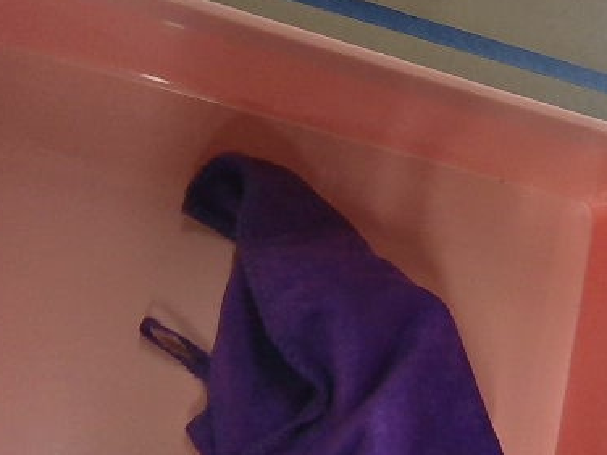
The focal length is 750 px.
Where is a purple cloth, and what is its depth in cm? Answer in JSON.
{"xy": [343, 420], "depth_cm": 27.7}
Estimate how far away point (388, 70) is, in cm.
24.4
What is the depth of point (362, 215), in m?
0.34
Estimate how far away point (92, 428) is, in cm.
30.3
